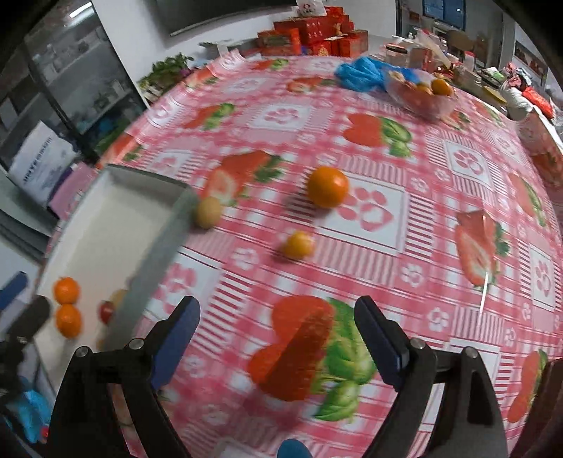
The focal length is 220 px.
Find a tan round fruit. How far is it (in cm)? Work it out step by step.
Location: (210, 209)
Opposite edges: (203, 228), (214, 197)
Apparent span = √((214 − 203)² + (228 − 197)²) = 33 px
Actual span ≈ 2.8 cm
Distance = focal length × actual span / apparent span = 220 × 2.8 / 33 = 18.7 cm
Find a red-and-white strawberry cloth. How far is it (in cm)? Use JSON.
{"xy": [444, 228], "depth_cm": 14.7}
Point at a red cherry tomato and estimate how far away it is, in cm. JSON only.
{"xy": [106, 309], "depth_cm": 14.3}
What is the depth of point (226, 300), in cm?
15.5
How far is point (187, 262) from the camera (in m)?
0.18
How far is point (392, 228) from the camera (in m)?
0.16
